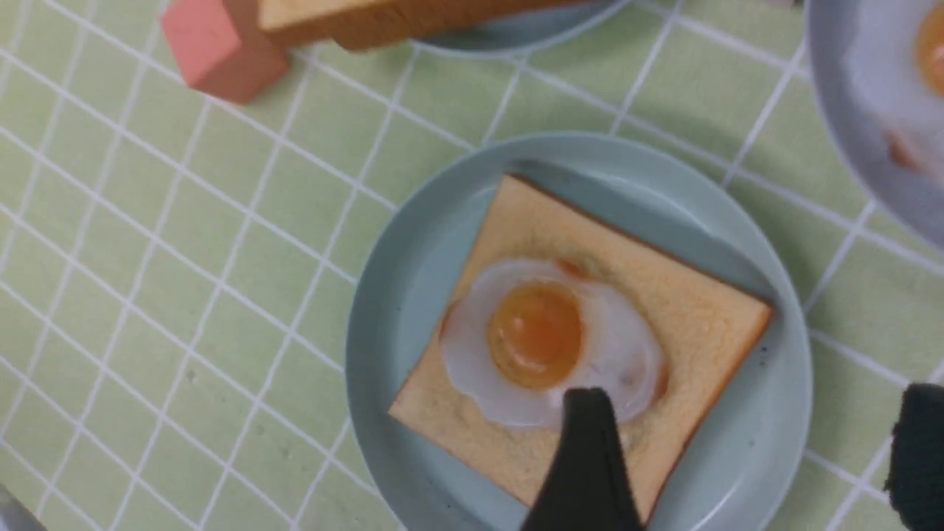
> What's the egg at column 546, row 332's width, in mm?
~85 mm
